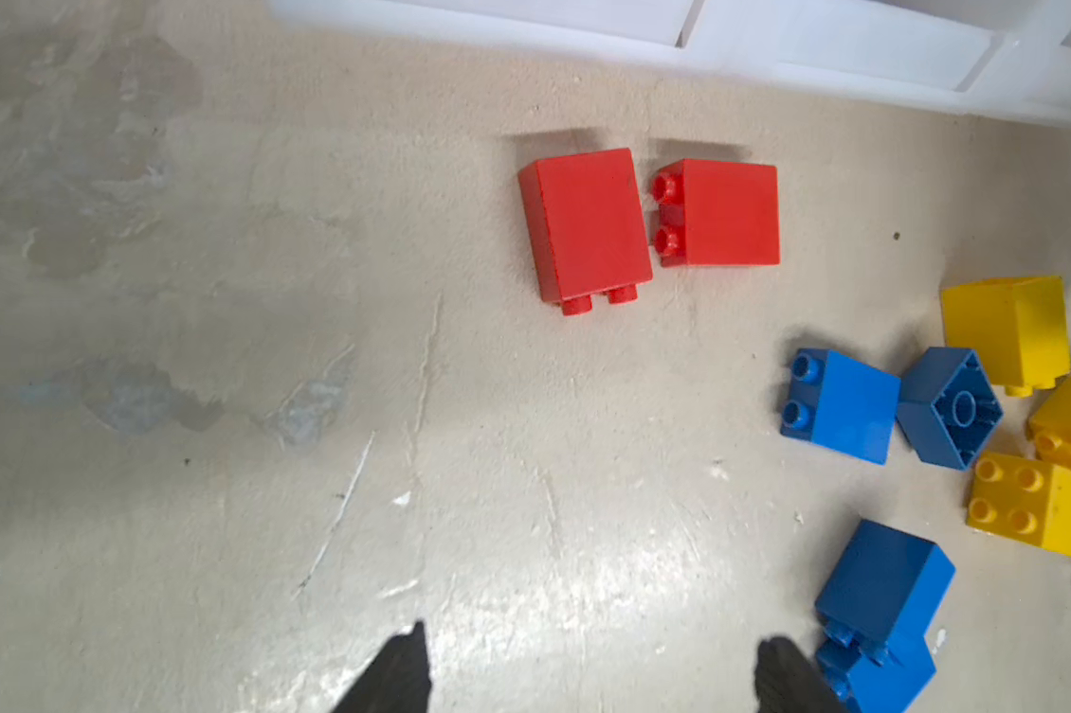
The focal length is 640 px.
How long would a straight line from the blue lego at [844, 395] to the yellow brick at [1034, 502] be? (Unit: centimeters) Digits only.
10.3
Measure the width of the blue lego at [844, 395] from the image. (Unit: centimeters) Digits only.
4.2
